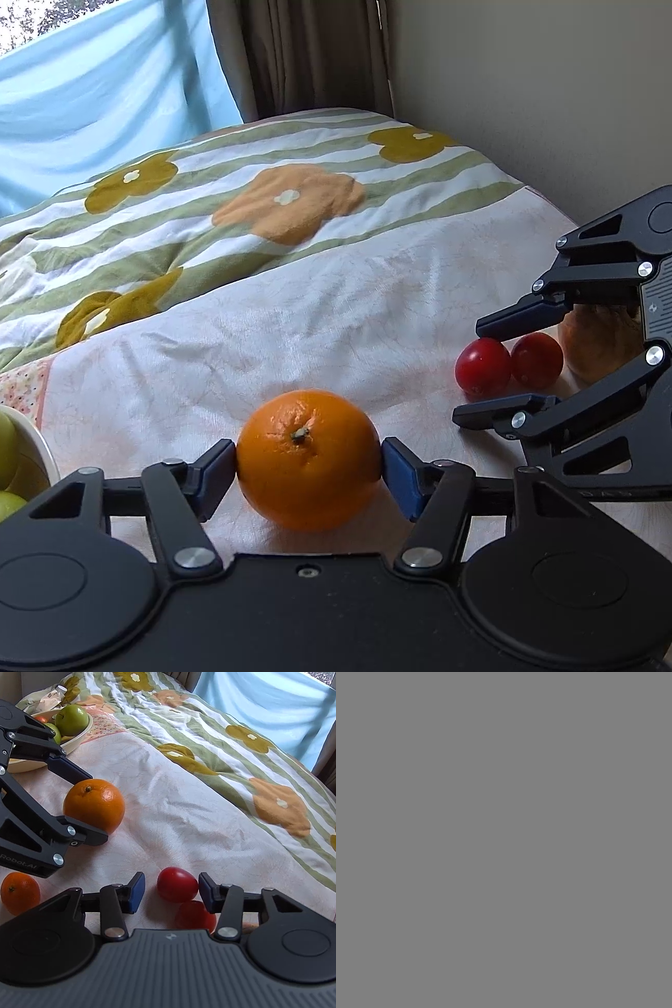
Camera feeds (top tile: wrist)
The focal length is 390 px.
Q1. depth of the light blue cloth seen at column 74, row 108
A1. About 36.7 in.

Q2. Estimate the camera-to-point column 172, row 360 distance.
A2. About 8.7 in.

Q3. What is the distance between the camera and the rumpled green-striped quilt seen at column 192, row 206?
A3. About 28.2 in.

